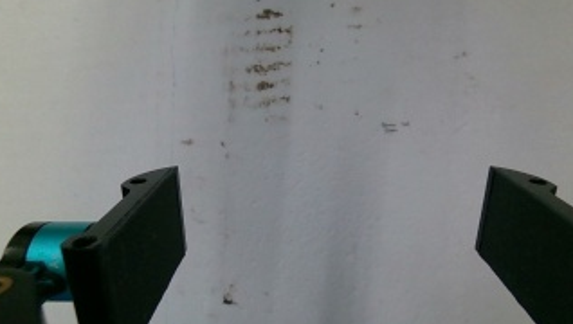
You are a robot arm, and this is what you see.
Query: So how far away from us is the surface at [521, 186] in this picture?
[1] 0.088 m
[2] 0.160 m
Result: [1]
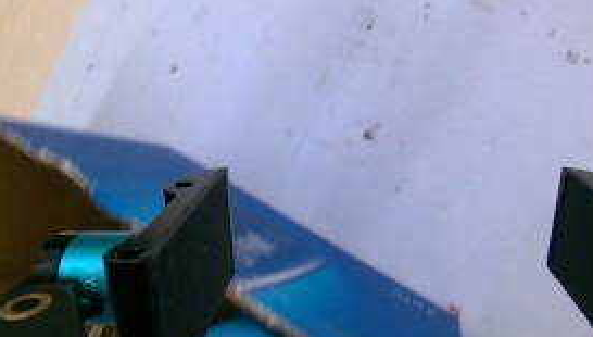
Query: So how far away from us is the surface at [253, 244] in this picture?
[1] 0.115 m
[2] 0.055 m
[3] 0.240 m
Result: [3]
